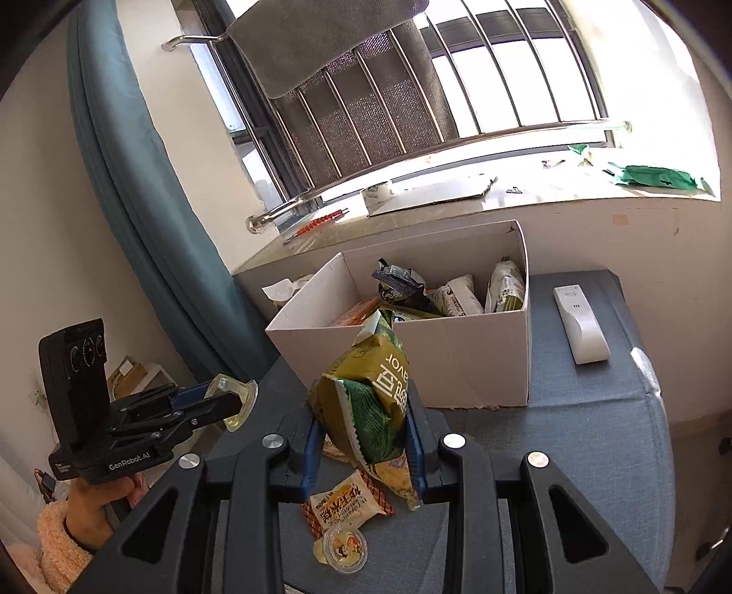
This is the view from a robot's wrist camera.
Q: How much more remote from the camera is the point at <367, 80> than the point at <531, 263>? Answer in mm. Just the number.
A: 249
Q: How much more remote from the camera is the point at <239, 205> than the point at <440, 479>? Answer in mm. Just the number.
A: 762
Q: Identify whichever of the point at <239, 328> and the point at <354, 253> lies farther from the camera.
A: point at <239, 328>
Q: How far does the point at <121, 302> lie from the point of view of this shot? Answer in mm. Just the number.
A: 809
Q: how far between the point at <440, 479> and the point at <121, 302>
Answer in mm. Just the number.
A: 1217
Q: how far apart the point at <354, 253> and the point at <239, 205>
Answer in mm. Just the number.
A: 603
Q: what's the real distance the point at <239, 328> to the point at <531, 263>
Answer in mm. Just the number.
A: 700
